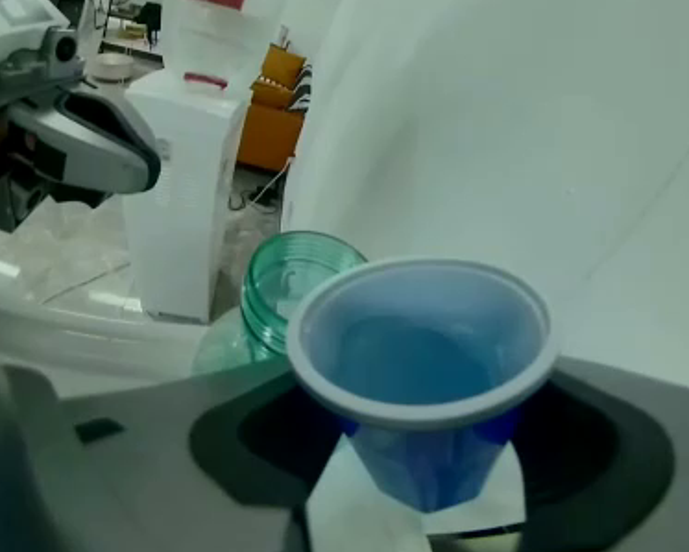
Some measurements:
Prompt: How far from the point at 405,314 is the cup at 418,355 (centimetres)? Just the number.
Response: 1.8

Prompt: Say how far the point at 444,191 is from the point at 433,342. Measure in centimetres. Just the number.
Response: 15.9

Prompt: Give me the depth of the cup at 418,355. Measure in centimetres. Just the number.
Response: 10.9

Prompt: How far back from the lens is the point at 167,152 (centimetres)? Just the number.
Response: 64.1

Prompt: Say which is nearer to the lens: the point at 265,335 or the point at 444,191.
Response: point at 265,335

Prompt: Guess how far the point at 290,194 is from the lens. Measure in centimetres. Just the number.
Response: 133.1

